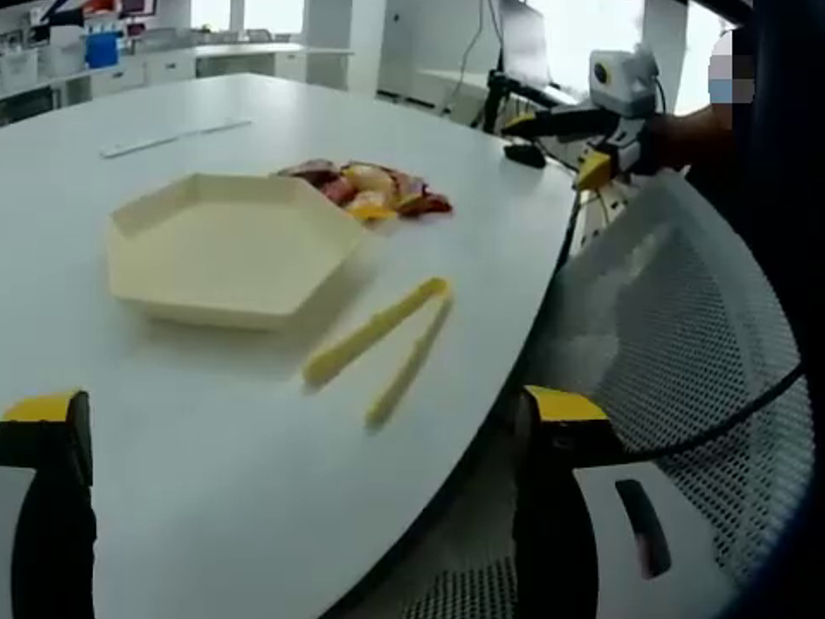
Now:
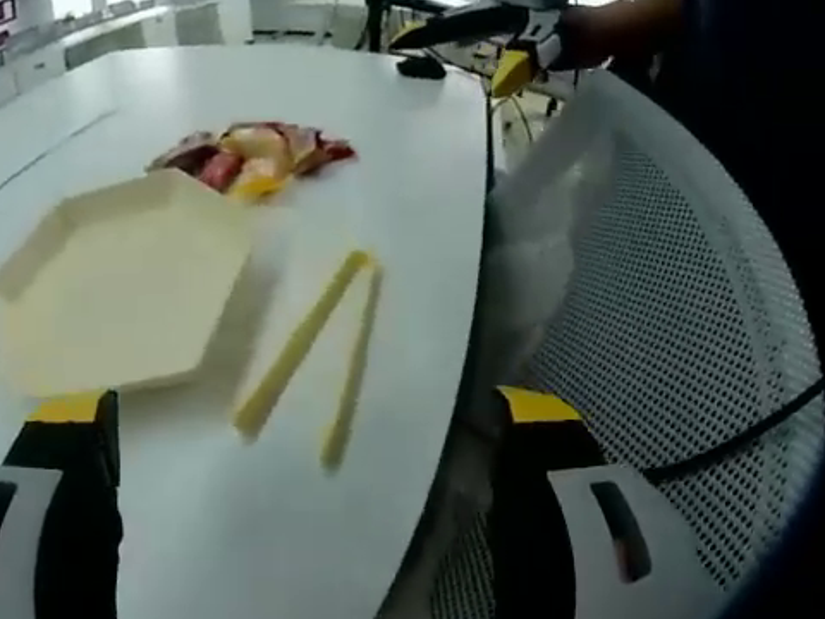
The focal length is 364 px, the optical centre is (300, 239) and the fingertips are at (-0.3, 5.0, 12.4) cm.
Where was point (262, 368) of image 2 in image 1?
[336, 340]
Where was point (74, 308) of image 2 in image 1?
[185, 257]
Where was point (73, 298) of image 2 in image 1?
[185, 250]
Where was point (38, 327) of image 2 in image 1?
[147, 262]
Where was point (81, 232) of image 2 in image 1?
[202, 205]
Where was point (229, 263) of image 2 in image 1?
[327, 261]
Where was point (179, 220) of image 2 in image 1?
[294, 218]
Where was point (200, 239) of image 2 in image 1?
[307, 237]
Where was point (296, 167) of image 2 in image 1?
[401, 208]
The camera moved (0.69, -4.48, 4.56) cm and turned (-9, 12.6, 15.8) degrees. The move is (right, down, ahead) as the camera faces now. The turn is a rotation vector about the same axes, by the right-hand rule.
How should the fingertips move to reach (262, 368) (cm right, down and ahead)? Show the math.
Same point in image 1: (336, 340)
Lens distortion: small
Without the rotation = (336, 340) rotated by (9, -12.6, -15.8) degrees = (274, 278)
Disparity in y = 278 − 368 = -90 px
Pixels from centre = 278 − 239 = 39 px
Depth = (focal length × move down − pixels from centre × move ahead) / disparity = (364 × (-4.48) − 39 × 4.56) / (-90) = (-1630.72 − 177.84) / (-90) = -1808.56 / (-90) = 20.1 cm
Right of the camera ≈ -2.2 cm
Down from the camera ≈ 7.5 cm
Offset = (right, down, depth) − fingertips = (-2.2, 7.5, 20.1) − (-0.3, 5.0, 12.4) = (-1.9, 2.5, 7.7) cm
Is that point where the fingertips would close? no
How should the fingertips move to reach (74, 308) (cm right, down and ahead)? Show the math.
Same point in image 1: (185, 257)
Lens distortion: too large to triangulate
Depth ≈ 22.3 cm
Right of the camera ≈ -16.3 cm
Down from the camera ≈ 5.0 cm
Offset = (right, down, depth) − fingertips = (-16.3, 5.0, 22.3) − (-0.3, 5.0, 12.4) = (-16.0, 0.0, 9.9) cm
Is that point where the fingertips would close? no
